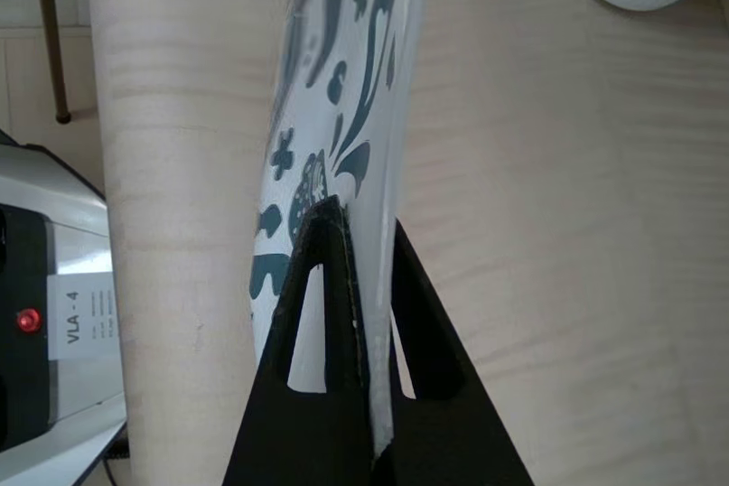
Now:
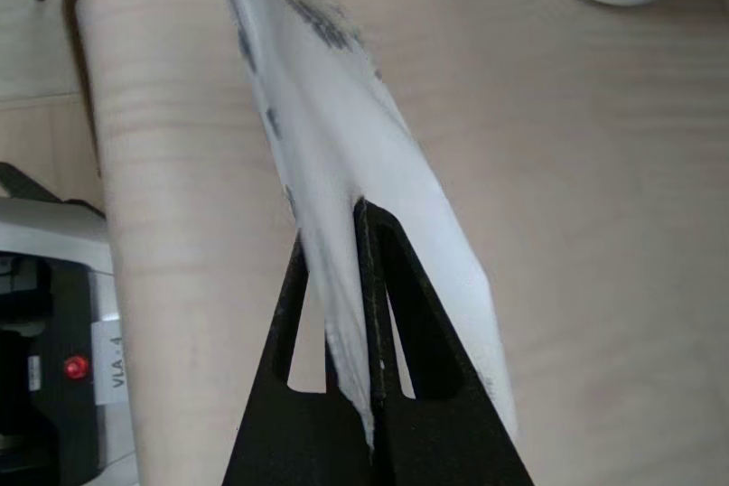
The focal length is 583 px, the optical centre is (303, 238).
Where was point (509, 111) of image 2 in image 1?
[518, 107]
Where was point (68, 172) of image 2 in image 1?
[24, 113]
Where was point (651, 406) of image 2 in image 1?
[628, 405]
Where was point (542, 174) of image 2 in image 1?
[545, 174]
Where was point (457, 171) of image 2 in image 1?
[465, 163]
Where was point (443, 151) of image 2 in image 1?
[453, 142]
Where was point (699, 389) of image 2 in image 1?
[671, 391]
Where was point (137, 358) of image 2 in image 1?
[136, 334]
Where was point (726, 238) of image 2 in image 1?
[705, 249]
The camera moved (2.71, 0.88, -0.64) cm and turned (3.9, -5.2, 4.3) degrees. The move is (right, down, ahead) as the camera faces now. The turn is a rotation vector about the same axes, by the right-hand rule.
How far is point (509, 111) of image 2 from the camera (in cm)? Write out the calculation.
Same point in image 1: (518, 107)
Lens distortion: small
Corrected for the turn = (518, 107) rotated by (-3.9, 5.2, -4.3) degrees = (567, 126)
Parallax in x = 567 - 509 = 58 px
Pixels from centre = 567 - 303 = 264 px
Depth = (focal length × move right - pixels from centre × move ahead) / parallax = (583 × 2.71 - 264 × (-0.64)) / 58 = (1579.93 - (-168.96)) / 58 = 1748.89 / 58 = 30.2 cm
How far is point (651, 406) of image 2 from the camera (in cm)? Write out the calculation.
Same point in image 1: (628, 405)
Lens distortion: small
Corrected for the turn = (628, 405) rotated by (-3.9, 5.2, -4.3) degrees = (724, 431)
Parallax in x = 724 - 651 = 73 px
Pixels from centre = 724 - 303 = 421 px
Depth = (focal length × move right - pixels from centre × move ahead) / parallax = (583 × 2.71 - 421 × (-0.64)) / 73 = (1579.93 - (-269.44)) / 73 = 1849.37 / 73 = 25.3 cm
